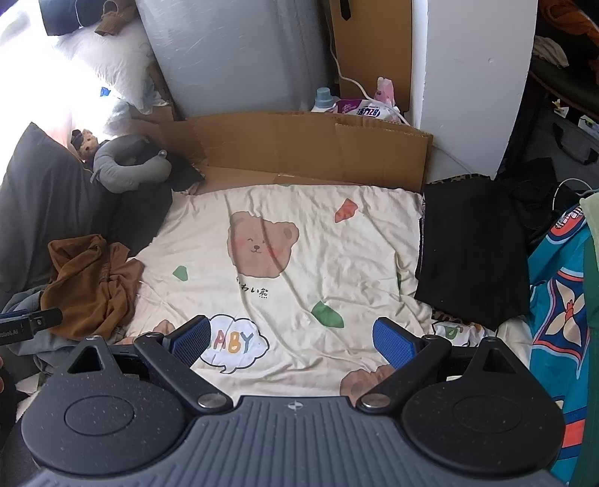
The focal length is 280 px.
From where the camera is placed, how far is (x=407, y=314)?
535 millimetres

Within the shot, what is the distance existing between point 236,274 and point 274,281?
10.1 centimetres

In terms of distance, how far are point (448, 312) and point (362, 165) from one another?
44.1 centimetres

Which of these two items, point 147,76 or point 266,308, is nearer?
point 266,308

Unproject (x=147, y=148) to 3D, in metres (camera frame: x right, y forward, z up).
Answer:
(-0.562, 0.893, 0.399)

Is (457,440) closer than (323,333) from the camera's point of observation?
Yes

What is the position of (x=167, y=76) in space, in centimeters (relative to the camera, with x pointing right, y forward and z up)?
(-41.9, 70.1, 57.7)

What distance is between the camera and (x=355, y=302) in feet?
1.903

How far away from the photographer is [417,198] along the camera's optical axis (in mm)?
678

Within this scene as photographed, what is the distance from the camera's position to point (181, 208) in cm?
81.2

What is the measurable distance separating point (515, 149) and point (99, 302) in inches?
51.19

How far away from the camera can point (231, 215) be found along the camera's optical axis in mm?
778

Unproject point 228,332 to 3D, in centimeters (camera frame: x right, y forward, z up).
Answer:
(-14.8, 58.8, -17.5)

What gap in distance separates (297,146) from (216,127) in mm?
284

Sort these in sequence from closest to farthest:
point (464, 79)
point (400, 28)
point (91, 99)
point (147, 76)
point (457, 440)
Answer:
point (457, 440) → point (464, 79) → point (400, 28) → point (147, 76) → point (91, 99)

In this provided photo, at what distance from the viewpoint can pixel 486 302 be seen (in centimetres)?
46.7

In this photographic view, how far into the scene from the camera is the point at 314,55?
0.689 meters

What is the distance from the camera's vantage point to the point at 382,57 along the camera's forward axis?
0.702 meters

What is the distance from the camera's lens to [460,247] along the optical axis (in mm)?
498

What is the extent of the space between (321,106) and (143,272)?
698 mm

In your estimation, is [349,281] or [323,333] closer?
[323,333]

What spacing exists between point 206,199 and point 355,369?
0.657m

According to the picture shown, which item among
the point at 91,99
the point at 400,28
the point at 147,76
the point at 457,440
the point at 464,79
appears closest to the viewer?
the point at 457,440
